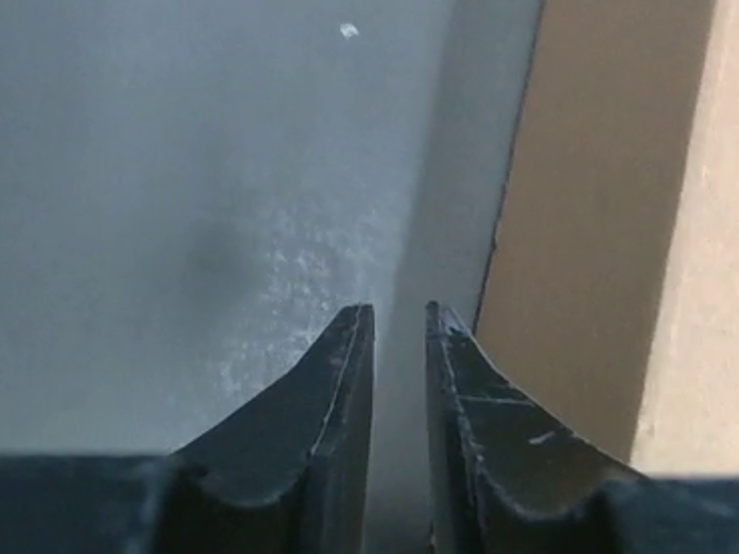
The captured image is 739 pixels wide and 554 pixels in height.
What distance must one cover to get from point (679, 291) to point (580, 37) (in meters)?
0.072

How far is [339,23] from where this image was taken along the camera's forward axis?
0.608 ft

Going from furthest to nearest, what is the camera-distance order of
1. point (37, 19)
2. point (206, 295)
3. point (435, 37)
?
point (435, 37)
point (206, 295)
point (37, 19)

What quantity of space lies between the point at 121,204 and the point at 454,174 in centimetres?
8.5

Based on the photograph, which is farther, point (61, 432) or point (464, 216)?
point (464, 216)

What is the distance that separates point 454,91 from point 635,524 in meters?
0.180

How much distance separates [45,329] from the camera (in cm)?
16.3

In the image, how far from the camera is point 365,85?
0.190 meters

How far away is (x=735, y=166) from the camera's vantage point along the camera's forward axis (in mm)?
168

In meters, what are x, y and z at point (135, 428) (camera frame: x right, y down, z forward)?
(-0.051, 0.033, 0.174)

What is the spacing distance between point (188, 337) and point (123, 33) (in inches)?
2.64

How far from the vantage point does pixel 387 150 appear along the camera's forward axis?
19.5cm

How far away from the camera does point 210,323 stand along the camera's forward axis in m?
0.179

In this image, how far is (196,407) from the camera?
0.591ft

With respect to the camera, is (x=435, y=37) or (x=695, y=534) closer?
(x=695, y=534)

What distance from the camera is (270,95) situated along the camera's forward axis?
0.589ft

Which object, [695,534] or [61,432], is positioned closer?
[695,534]

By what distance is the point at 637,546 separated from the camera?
0.105 feet

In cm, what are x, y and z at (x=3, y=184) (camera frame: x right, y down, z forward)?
(-7.3, -1.8, 15.6)

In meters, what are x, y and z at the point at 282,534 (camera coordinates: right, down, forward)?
(-0.005, 0.015, 0.047)

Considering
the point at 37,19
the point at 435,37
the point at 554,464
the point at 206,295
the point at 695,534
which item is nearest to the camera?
the point at 695,534

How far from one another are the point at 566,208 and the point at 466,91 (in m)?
0.041

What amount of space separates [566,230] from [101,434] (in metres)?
0.116
